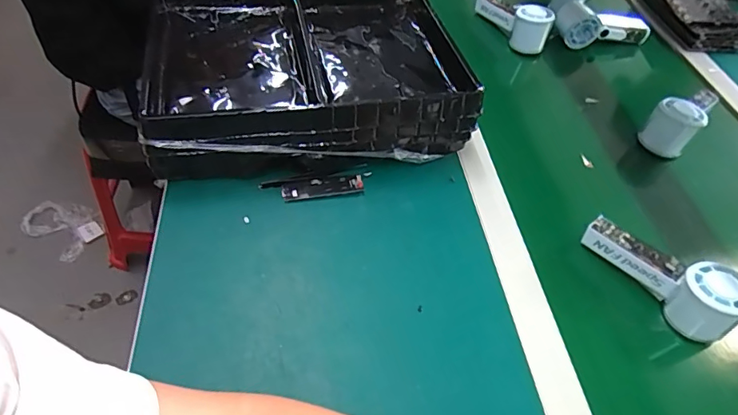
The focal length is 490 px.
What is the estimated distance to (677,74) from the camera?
2.812ft

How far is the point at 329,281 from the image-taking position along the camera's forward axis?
0.483 m

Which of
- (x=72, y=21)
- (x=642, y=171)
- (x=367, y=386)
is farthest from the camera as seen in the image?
(x=72, y=21)

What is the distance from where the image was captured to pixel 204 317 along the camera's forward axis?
0.440 meters

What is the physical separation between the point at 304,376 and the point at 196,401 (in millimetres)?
122

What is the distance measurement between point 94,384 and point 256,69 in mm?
413

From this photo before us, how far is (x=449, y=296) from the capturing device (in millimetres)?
489

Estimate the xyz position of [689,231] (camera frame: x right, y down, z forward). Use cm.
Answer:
(49.2, 3.6, 77.1)

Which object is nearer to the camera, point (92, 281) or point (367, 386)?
point (367, 386)

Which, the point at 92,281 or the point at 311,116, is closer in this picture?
the point at 311,116

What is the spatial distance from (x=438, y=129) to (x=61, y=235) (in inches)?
47.97

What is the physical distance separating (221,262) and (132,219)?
40.02 inches

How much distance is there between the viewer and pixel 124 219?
4.400 feet

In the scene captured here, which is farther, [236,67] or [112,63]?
[112,63]

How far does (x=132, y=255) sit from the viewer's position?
1.241 meters

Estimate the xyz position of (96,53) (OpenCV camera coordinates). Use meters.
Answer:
(-0.465, -0.262, 0.803)

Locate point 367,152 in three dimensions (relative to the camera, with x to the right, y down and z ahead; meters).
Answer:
(-0.002, -0.065, 0.568)

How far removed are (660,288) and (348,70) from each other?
421 millimetres

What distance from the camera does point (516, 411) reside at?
1.409ft

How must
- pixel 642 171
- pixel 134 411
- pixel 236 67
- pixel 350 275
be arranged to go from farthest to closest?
pixel 642 171, pixel 236 67, pixel 350 275, pixel 134 411

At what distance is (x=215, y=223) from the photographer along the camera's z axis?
1.660 ft

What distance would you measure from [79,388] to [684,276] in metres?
0.513

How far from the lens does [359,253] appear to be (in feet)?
1.654
